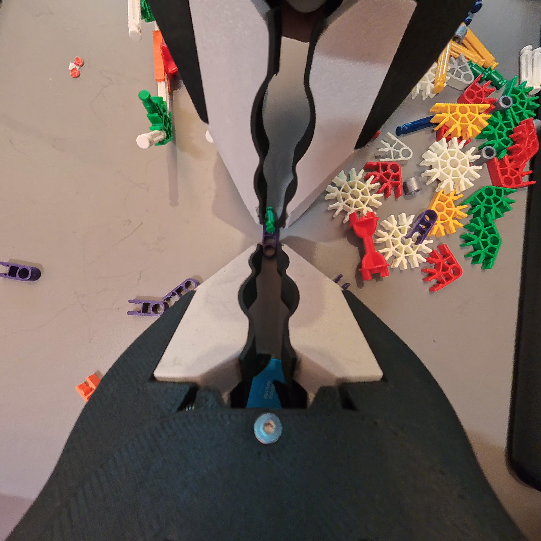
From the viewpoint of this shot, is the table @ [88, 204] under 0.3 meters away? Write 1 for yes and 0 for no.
1
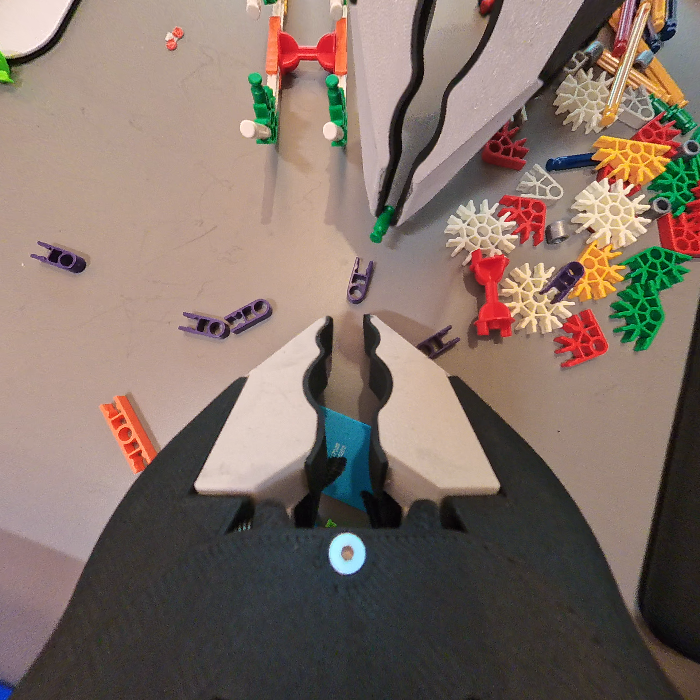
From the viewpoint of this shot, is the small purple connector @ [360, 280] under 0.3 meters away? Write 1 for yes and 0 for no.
1
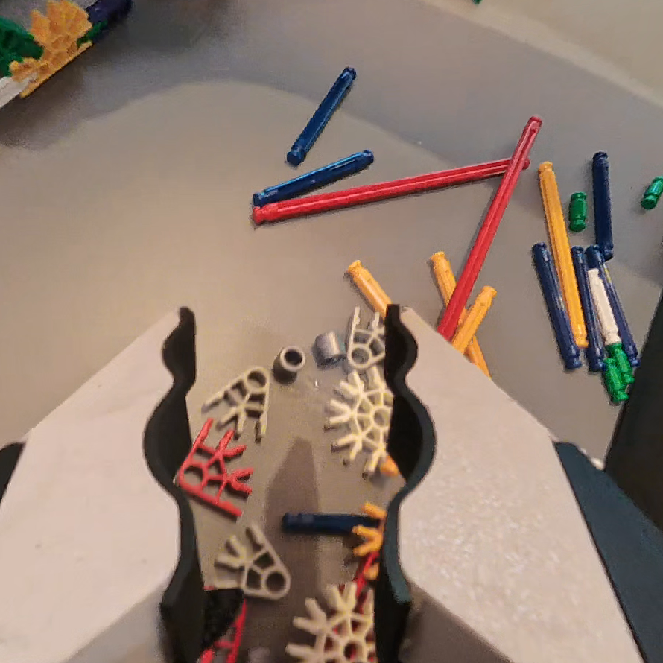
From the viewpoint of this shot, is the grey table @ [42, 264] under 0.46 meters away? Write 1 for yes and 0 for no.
1
